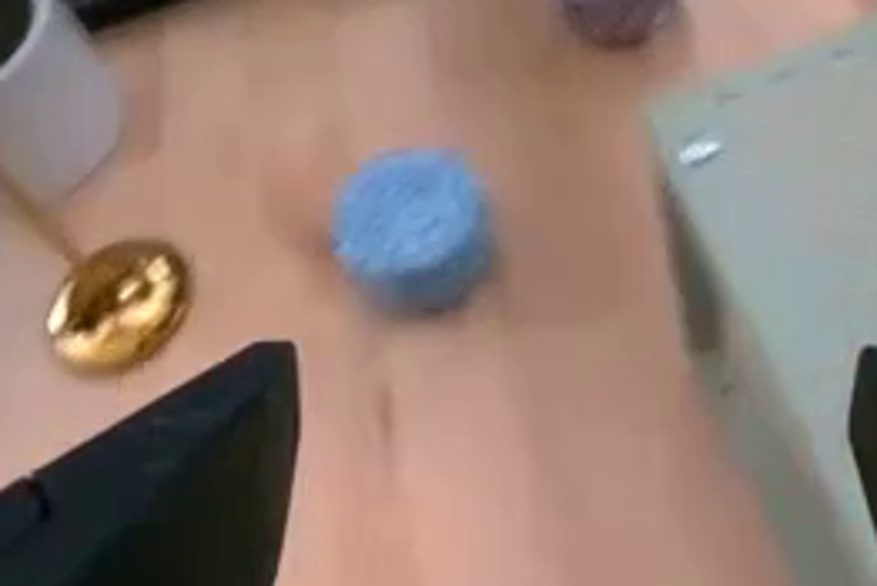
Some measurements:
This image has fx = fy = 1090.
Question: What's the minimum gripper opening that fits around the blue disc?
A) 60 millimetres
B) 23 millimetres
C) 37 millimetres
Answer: A

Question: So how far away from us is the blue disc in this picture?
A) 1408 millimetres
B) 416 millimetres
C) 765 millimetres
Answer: B

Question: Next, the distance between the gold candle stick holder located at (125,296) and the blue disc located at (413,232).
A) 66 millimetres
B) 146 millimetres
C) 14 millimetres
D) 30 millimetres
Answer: B

